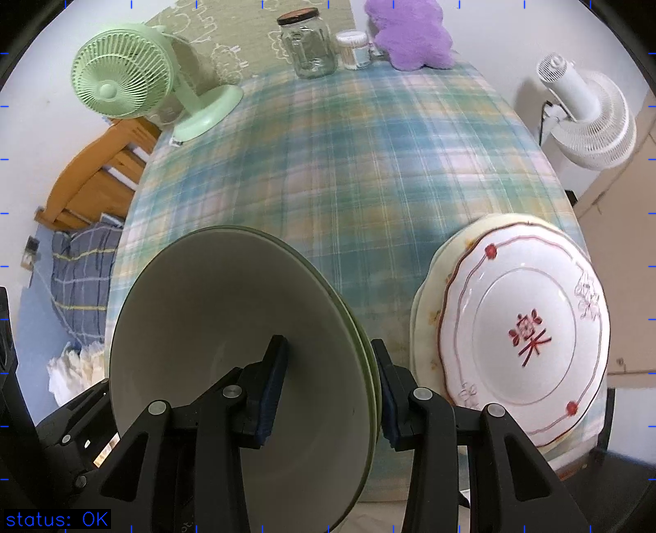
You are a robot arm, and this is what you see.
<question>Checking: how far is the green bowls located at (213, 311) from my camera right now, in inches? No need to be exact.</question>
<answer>5 inches.</answer>
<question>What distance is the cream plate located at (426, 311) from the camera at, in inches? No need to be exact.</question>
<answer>7 inches.</answer>
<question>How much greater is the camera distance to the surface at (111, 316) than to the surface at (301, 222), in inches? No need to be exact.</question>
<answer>2 inches.</answer>
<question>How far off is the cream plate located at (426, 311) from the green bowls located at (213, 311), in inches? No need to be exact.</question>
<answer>5 inches.</answer>
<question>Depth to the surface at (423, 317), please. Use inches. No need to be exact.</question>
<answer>7 inches.</answer>
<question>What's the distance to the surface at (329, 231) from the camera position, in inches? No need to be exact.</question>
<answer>10 inches.</answer>
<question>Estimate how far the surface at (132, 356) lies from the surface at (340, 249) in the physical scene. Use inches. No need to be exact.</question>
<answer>8 inches.</answer>
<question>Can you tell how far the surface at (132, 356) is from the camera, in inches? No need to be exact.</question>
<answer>4 inches.</answer>
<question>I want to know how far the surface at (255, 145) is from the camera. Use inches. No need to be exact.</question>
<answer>13 inches.</answer>
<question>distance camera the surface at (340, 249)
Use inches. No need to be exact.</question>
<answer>10 inches.</answer>
